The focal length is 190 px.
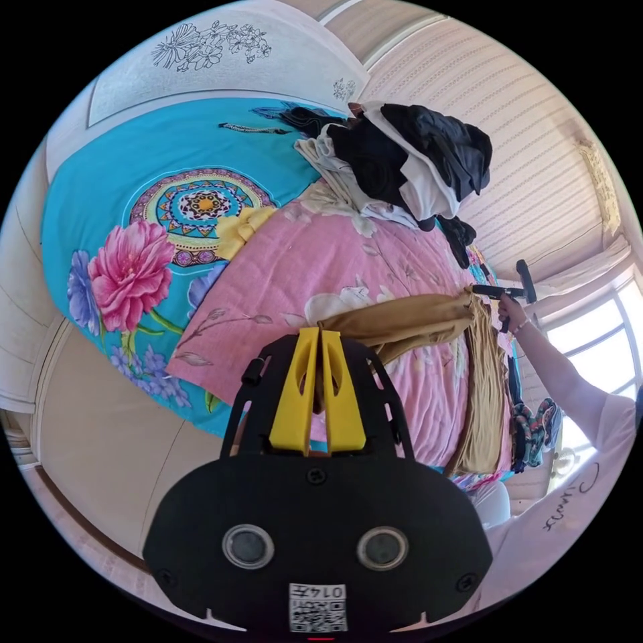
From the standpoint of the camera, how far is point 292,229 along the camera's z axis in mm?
216

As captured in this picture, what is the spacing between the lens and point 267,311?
6.67 inches

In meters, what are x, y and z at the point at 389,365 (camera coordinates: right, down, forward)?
(0.081, 0.047, 0.226)

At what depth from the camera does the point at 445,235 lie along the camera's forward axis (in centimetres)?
68.4

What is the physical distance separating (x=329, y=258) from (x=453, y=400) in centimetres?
33.9

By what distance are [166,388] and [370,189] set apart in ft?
1.304

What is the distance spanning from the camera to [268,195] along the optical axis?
23.5cm

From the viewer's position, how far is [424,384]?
0.260 m

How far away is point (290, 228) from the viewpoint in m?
0.216

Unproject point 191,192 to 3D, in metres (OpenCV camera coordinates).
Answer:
(-0.174, -0.176, 0.169)

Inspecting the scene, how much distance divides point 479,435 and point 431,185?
0.571 metres

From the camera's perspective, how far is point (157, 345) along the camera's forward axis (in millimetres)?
131

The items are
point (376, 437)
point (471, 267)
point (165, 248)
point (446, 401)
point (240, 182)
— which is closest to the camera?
point (376, 437)

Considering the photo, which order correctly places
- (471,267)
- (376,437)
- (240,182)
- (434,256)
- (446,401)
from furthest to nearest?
(471,267) → (434,256) → (446,401) → (240,182) → (376,437)

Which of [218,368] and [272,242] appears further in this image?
[272,242]

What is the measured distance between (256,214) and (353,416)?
25.2 centimetres

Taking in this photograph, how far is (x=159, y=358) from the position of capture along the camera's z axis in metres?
0.135

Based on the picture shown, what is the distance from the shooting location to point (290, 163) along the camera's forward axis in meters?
0.296

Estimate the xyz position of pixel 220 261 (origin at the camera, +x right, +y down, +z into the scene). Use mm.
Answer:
(-104, -66, 166)

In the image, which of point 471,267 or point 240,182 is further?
point 471,267

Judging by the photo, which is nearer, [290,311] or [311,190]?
[290,311]

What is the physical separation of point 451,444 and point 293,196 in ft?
1.739

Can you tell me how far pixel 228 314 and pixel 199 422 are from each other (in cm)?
12.8
